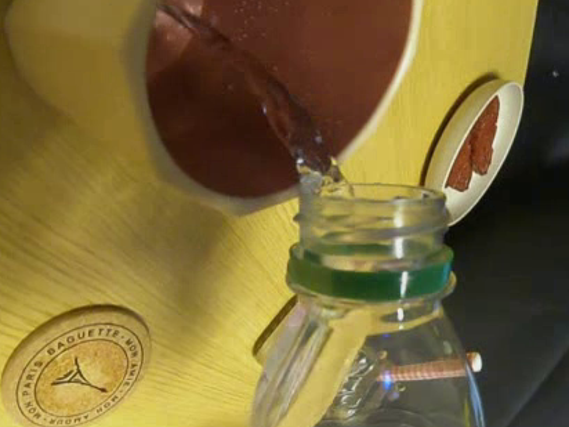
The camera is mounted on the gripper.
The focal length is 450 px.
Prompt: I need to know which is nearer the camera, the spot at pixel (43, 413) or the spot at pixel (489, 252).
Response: The spot at pixel (43, 413).

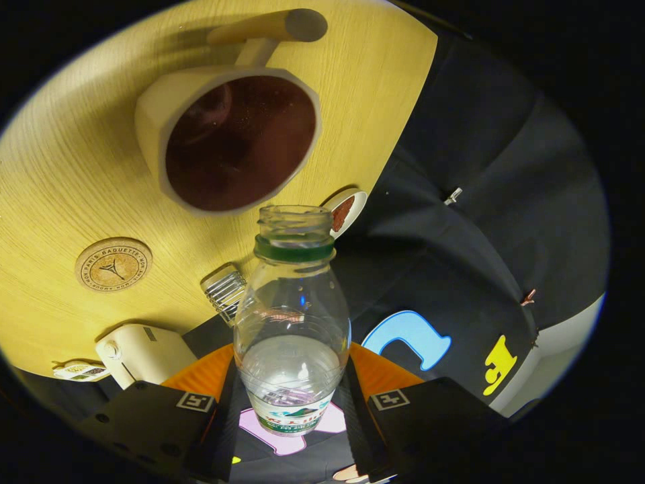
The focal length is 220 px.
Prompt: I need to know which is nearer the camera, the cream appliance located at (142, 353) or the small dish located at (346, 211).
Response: The cream appliance.

